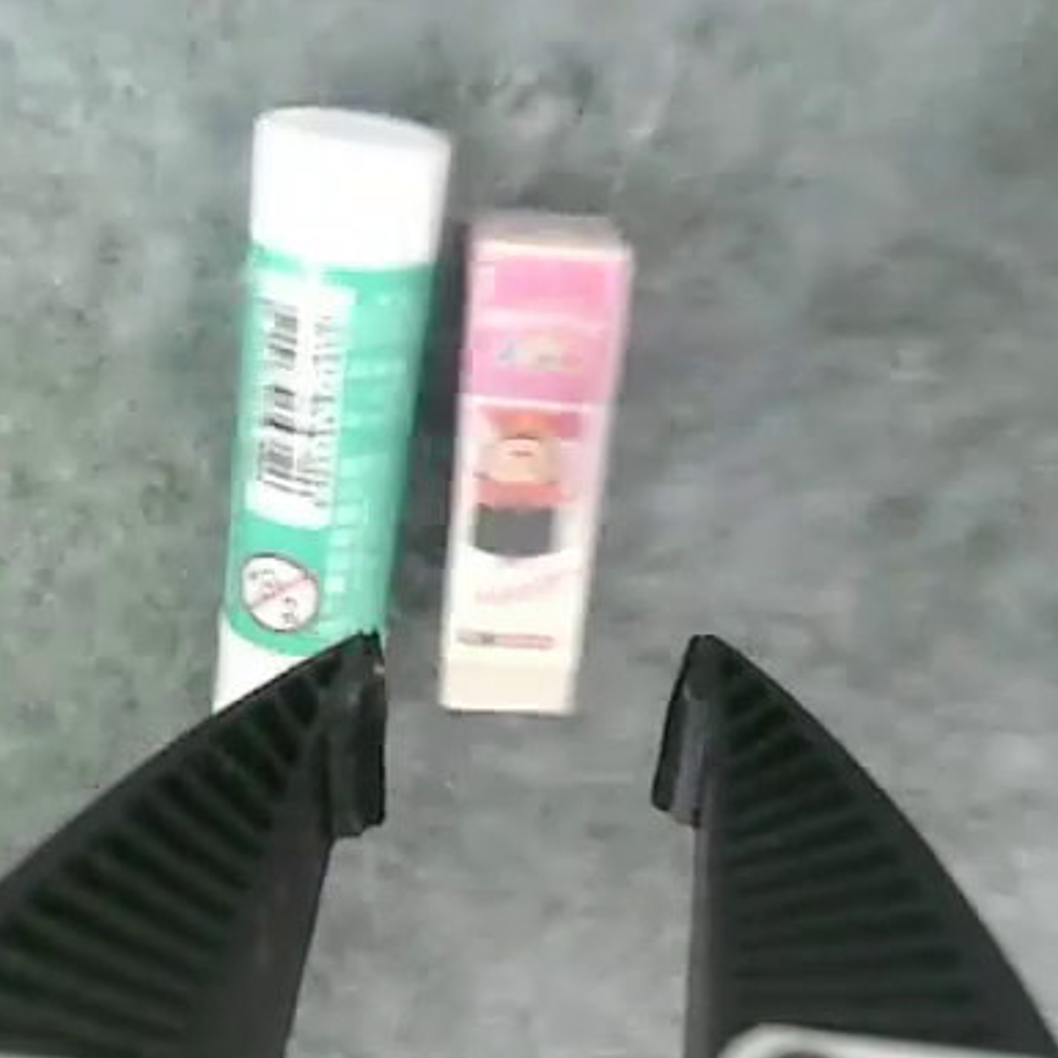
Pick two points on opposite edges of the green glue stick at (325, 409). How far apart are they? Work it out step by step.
Real size ≈ 2.0 cm
Edge pixels: (240, 404), (413, 415)
Size in pixels = √((413 − 240)² + (415 − 404)²) = 173 px
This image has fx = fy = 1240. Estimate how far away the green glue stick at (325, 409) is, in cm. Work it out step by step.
Distance from the camera = focal length × real size / size in pixels = 1240 × 2.0 / 173 = 14.3 cm
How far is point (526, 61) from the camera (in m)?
0.142
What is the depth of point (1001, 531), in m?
0.163
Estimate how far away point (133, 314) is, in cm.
15.6
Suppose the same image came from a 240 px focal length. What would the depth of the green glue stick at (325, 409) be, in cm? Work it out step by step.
Distance from the camera = focal length × real size / size in pixels = 240 × 2.0 / 173 = 2.8 cm
